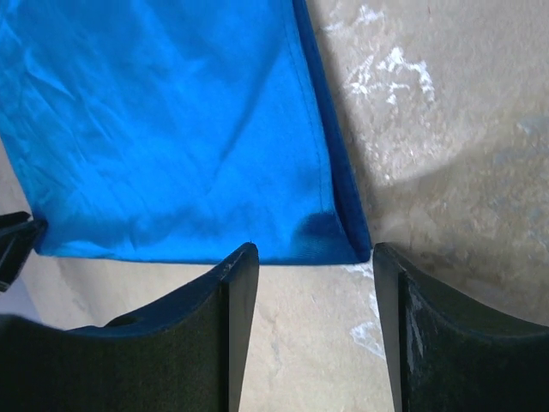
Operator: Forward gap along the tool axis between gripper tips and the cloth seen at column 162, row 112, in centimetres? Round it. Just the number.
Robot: 10
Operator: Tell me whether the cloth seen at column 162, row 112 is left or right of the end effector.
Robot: left
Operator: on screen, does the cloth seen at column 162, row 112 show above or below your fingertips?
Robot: above
